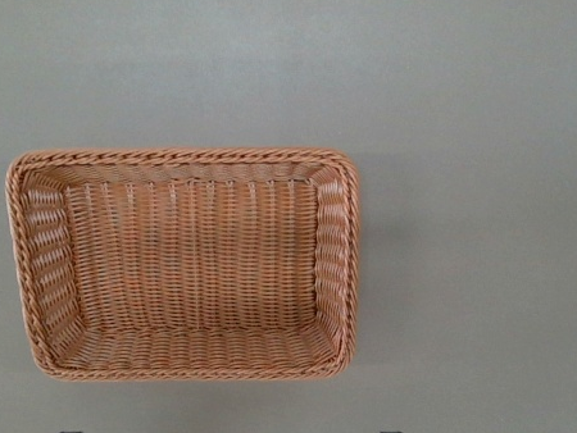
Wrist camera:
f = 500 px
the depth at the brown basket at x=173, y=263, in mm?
Around 560 millimetres

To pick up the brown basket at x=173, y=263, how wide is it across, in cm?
Around 24.1 centimetres

